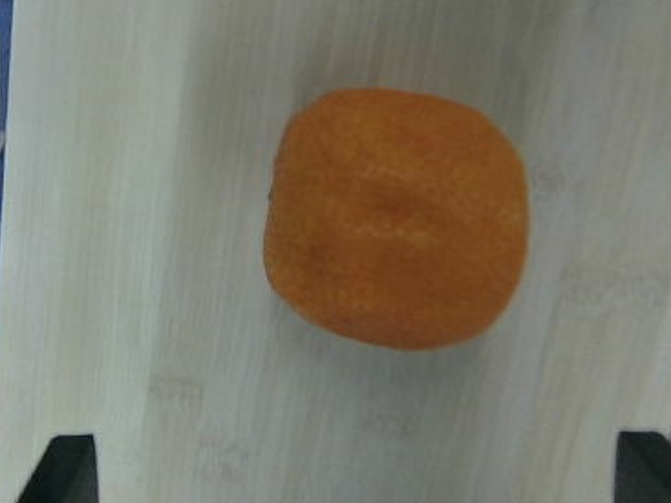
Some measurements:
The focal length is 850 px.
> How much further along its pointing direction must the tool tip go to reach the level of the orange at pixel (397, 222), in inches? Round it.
roughly 1 inch
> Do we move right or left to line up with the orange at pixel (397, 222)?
right
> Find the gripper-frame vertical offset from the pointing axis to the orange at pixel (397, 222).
up by 0.040 m
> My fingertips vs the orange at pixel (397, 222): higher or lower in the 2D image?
lower
